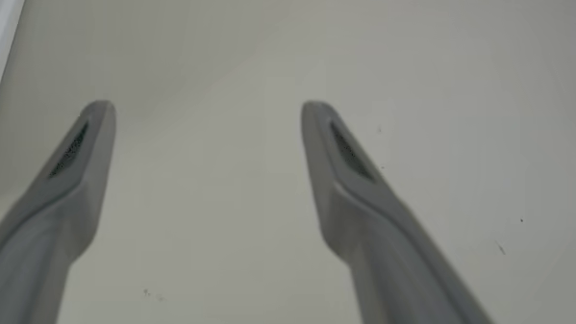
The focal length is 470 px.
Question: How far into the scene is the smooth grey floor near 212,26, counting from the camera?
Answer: 59.8 cm.

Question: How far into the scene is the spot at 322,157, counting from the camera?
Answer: 9.9 cm.

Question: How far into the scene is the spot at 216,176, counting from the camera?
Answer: 49.0 cm.

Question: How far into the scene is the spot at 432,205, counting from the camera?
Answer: 56.9 cm.

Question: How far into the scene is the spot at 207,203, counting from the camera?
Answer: 47.2 cm.

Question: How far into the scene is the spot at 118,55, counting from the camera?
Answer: 52.4 cm.

